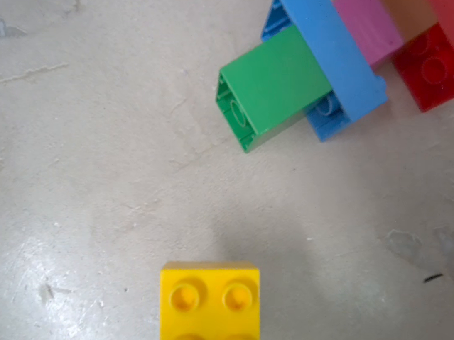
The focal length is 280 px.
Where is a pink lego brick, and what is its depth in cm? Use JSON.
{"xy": [366, 17], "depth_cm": 12.4}
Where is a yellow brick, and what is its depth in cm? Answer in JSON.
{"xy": [208, 293], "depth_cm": 8.7}
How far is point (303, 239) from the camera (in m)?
0.150
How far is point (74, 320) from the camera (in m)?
0.142
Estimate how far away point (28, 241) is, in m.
0.143
